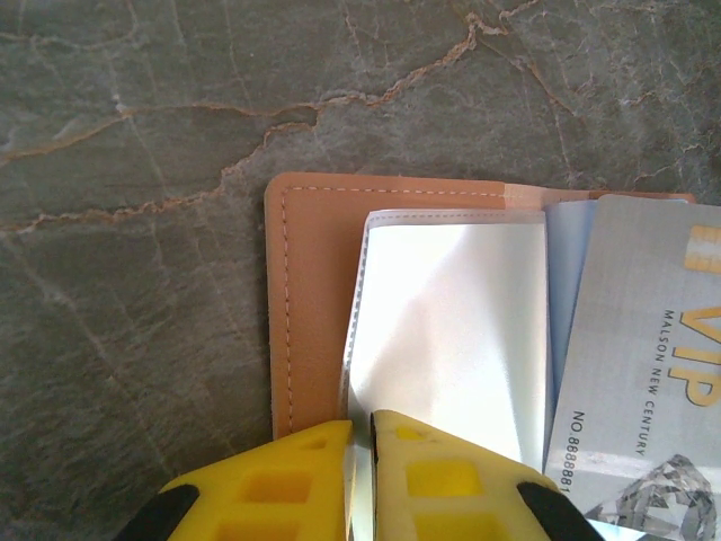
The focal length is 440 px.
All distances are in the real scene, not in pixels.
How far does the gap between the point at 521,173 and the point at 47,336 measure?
116 mm

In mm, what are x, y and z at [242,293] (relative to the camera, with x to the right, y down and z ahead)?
(-22, 4, 87)

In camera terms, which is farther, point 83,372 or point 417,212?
point 417,212

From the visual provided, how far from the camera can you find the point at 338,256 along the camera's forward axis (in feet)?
0.307

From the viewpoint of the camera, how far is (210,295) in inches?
3.30

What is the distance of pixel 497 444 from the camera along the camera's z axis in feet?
0.365

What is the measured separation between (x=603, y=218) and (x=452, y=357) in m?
0.052

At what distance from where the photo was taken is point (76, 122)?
0.242ft

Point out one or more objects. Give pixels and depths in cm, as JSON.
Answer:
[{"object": "leather", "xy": [309, 293], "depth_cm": 9.1}, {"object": "silver VIP credit card", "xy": [643, 362], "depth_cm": 10.9}]

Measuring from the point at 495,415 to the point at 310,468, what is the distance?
5.8 cm

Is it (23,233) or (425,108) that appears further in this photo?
(425,108)

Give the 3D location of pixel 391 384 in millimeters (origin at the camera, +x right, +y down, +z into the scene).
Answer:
(8, 25, 98)

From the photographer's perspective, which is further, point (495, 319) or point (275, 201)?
point (495, 319)

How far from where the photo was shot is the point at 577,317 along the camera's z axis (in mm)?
113

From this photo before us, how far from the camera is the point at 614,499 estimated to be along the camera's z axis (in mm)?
110

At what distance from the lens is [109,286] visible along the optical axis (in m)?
0.076

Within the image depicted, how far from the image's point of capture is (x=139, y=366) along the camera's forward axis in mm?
78

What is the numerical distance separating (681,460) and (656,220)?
59 millimetres
